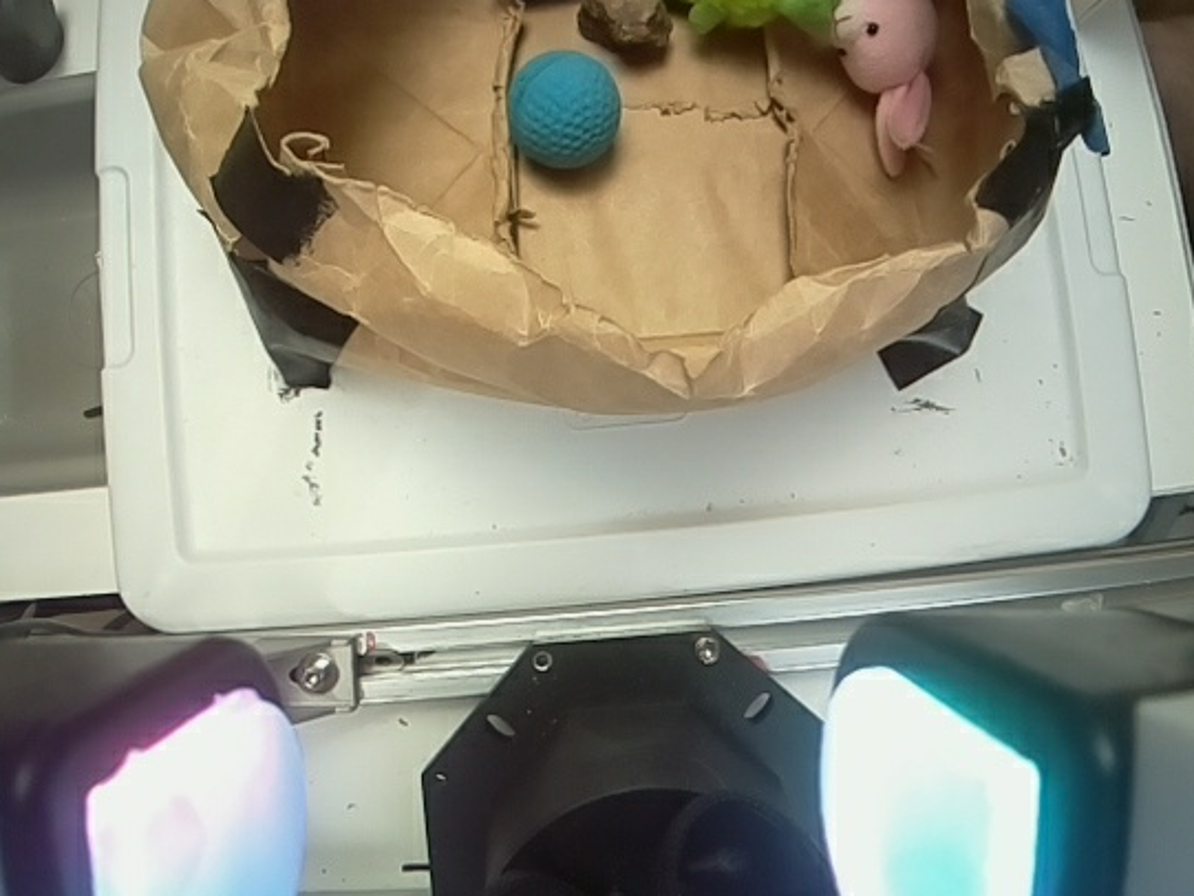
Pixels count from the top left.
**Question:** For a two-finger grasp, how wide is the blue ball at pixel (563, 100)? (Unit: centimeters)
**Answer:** About 3.8 centimeters, judging by the image.

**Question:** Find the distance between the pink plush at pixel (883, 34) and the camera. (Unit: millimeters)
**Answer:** Roughly 248 millimeters from the viewpoint.

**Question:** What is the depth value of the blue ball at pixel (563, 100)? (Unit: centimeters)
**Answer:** That's 24.7 centimeters.

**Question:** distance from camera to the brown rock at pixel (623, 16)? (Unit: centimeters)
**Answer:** Approximately 26.2 centimeters.

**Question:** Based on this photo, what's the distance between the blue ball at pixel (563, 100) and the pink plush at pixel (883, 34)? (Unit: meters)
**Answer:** Best guess: 0.117 meters.

